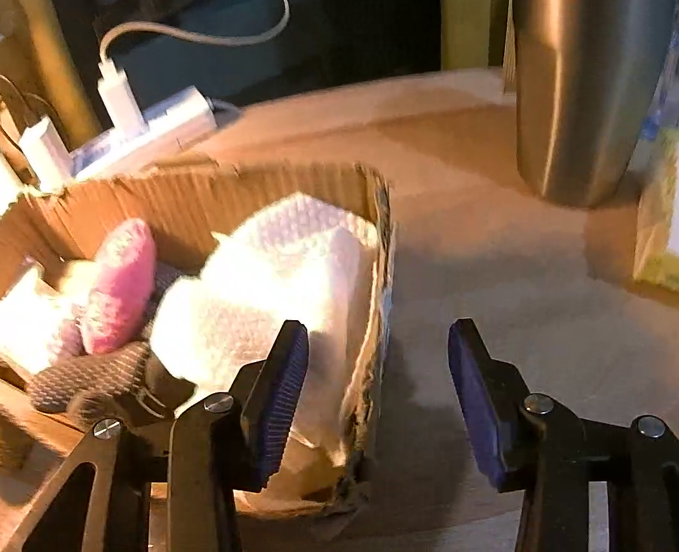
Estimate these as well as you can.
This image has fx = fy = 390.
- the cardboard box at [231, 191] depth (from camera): 0.171 m.
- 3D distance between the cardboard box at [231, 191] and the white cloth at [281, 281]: 0.054 m.
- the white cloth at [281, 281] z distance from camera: 0.146 m.
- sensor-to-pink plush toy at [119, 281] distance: 0.177 m.
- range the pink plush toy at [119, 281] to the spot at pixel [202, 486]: 0.151 m.
